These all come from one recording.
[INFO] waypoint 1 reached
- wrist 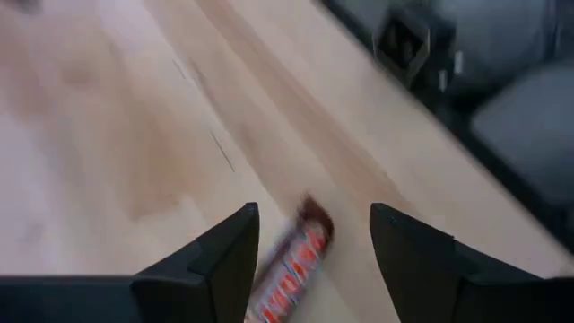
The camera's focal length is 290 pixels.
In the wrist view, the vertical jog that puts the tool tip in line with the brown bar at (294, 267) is 6 cm down.
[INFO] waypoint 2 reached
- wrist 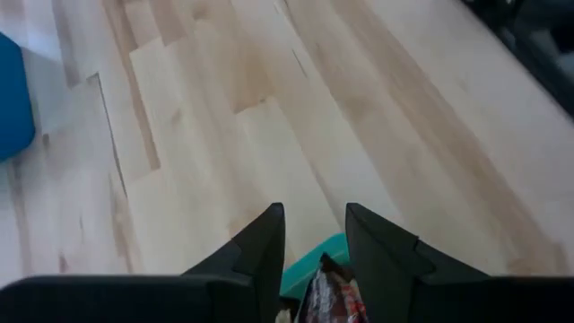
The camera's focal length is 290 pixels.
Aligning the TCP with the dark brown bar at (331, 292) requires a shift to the right.
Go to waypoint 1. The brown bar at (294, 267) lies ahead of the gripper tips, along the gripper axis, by 4 cm.
